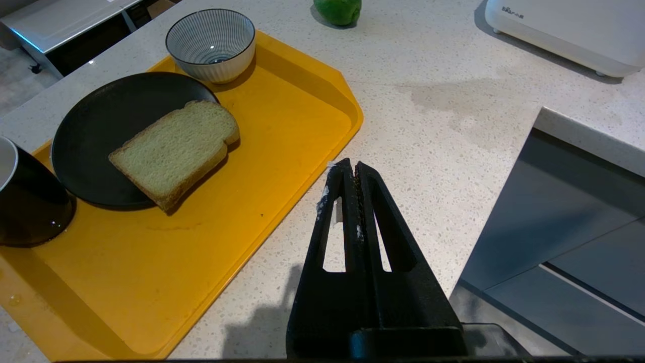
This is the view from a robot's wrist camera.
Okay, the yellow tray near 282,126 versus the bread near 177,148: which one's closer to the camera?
bread
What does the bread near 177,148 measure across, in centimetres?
13.4
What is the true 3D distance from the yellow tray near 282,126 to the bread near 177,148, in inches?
5.3
